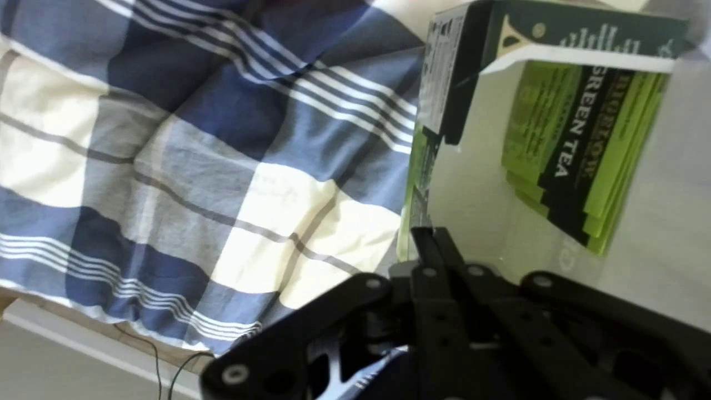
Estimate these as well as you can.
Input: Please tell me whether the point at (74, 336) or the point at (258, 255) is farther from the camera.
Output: The point at (74, 336).
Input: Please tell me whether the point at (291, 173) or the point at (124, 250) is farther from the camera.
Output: The point at (124, 250).
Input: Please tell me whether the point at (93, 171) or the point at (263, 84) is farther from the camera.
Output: The point at (93, 171).
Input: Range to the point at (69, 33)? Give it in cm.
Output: 30.8 centimetres.
